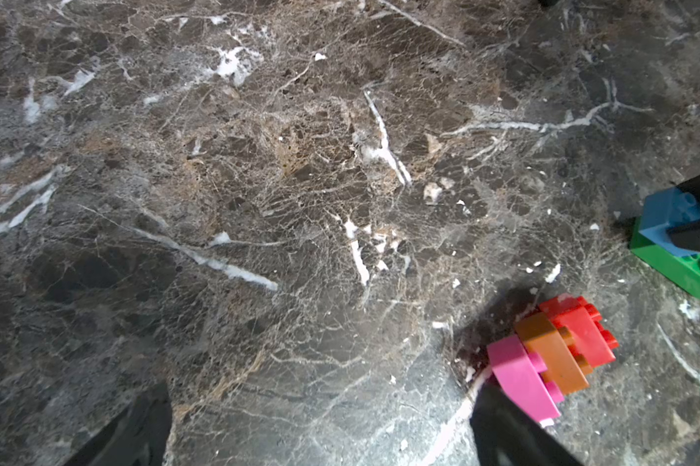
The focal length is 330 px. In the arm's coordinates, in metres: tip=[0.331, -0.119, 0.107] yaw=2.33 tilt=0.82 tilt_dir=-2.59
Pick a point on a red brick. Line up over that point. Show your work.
Red brick: pixel (577, 331)
Spot straight below the gripper: (279, 370)
Offset right in the image ≈ 0.169 m
Offset up in the image ≈ 0.017 m
Image right, in the arm's axes = (cos(yaw), sin(yaw)) = (cos(2.33), sin(2.33)) = (-0.688, 0.725)
Image up, in the arm's axes = (-sin(yaw), cos(yaw)) = (-0.725, -0.688)
Move = offset right * image right + offset up * image up = 0.169 * (-0.688, 0.725) + 0.017 * (-0.725, -0.688) = (-0.129, 0.111) m
Goal = tip + move = (0.331, -0.119) + (-0.129, 0.111) = (0.202, -0.008) m
Distance to move = sqrt((-0.129)^2 + 0.111^2) = 0.170 m
Already lined up (within 0.02 m)? 0.170 >= 0.02, so no
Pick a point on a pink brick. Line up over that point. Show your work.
Pink brick: pixel (516, 377)
Spot straight below the gripper: (279, 370)
Offset right in the image ≈ 0.126 m
Offset up in the image ≈ -0.005 m
Image right, in the arm's axes = (cos(yaw), sin(yaw)) = (cos(2.33), sin(2.33)) = (-0.688, 0.725)
Image up, in the arm's axes = (-sin(yaw), cos(yaw)) = (-0.725, -0.688)
Move = offset right * image right + offset up * image up = 0.126 * (-0.688, 0.725) + (-0.005) * (-0.725, -0.688) = (-0.083, 0.095) m
Goal = tip + move = (0.331, -0.119) + (-0.083, 0.095) = (0.248, -0.024) m
Distance to move = sqrt((-0.083)^2 + 0.095^2) = 0.126 m
Already lined up (within 0.02 m)? 0.126 >= 0.02, so no
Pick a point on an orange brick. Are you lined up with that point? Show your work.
Orange brick: pixel (552, 357)
Spot straight below the gripper: (279, 370)
Offset right in the image ≈ 0.148 m
Offset up in the image ≈ 0.005 m
Image right, in the arm's axes = (cos(yaw), sin(yaw)) = (cos(2.33), sin(2.33)) = (-0.688, 0.725)
Image up, in the arm's axes = (-sin(yaw), cos(yaw)) = (-0.725, -0.688)
Move = offset right * image right + offset up * image up = 0.148 * (-0.688, 0.725) + 0.005 * (-0.725, -0.688) = (-0.105, 0.104) m
Goal = tip + move = (0.331, -0.119) + (-0.105, 0.104) = (0.226, -0.015) m
Distance to move = sqrt((-0.105)^2 + 0.104^2) = 0.148 m
Lined up (within 0.02 m)? 0.148 >= 0.02, so no
